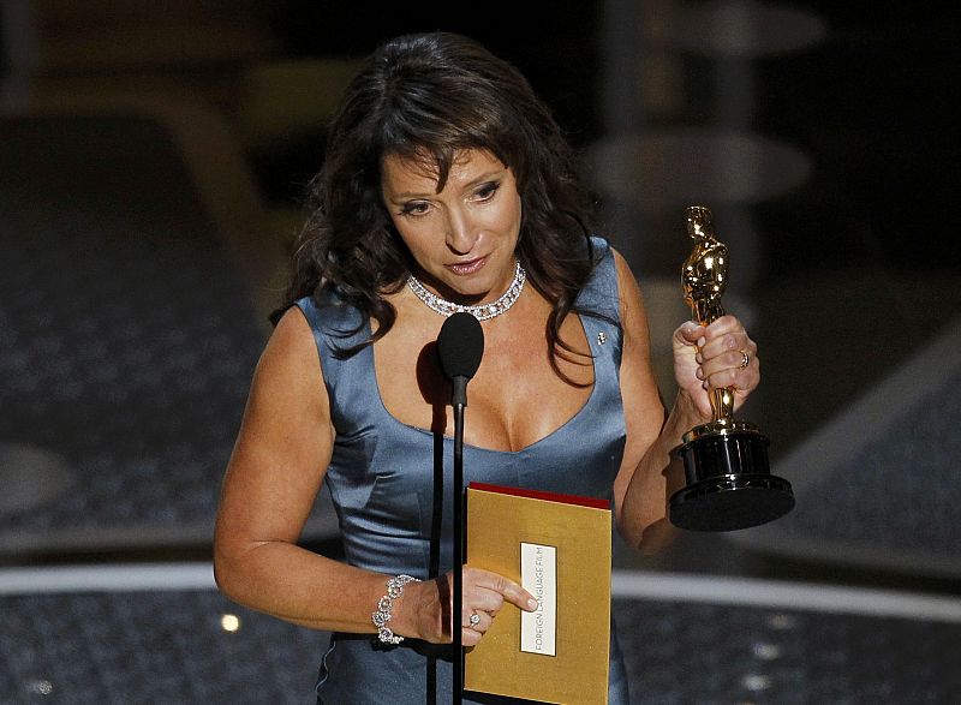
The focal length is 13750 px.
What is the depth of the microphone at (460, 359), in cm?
1223.1
